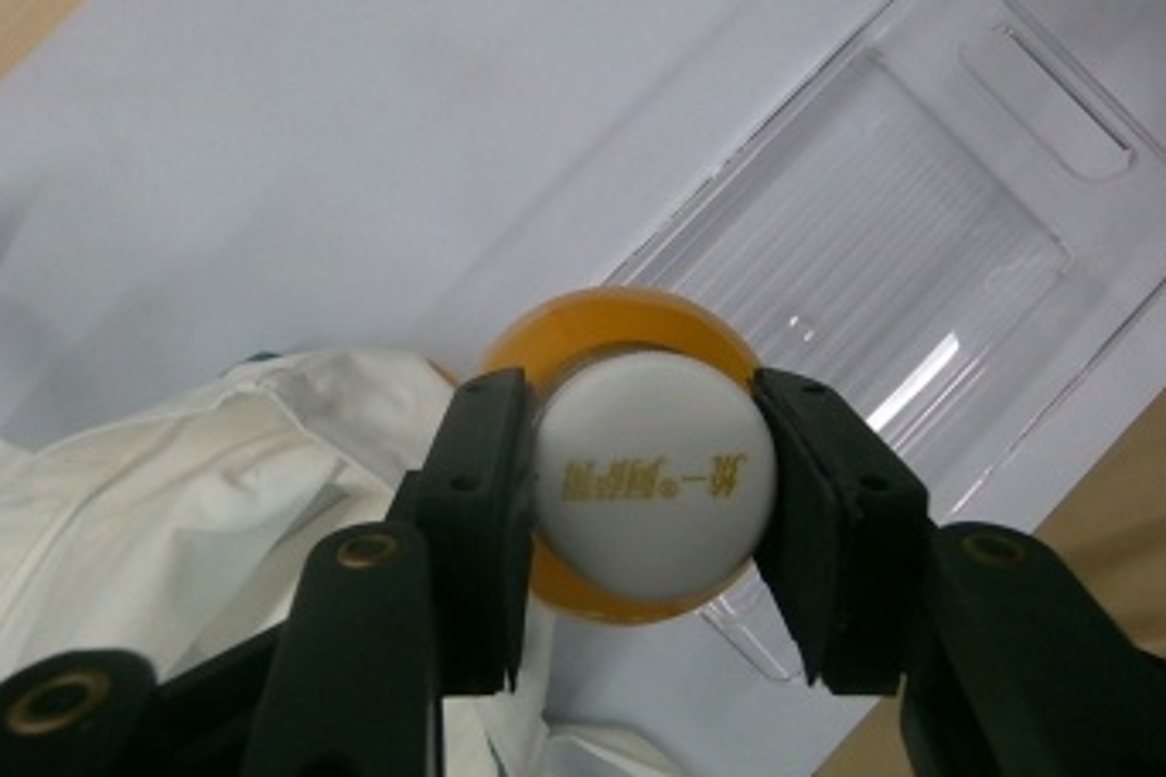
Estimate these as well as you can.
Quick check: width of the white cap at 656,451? 1.1 inches wide.
